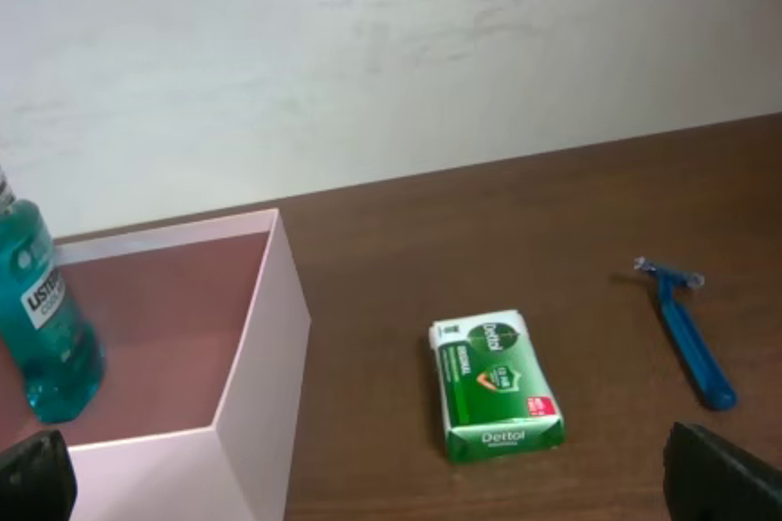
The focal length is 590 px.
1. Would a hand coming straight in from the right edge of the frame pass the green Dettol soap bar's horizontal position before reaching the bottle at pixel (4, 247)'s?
yes
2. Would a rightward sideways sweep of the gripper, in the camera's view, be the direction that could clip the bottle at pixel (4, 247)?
no
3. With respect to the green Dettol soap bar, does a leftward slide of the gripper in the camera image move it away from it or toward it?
away from it
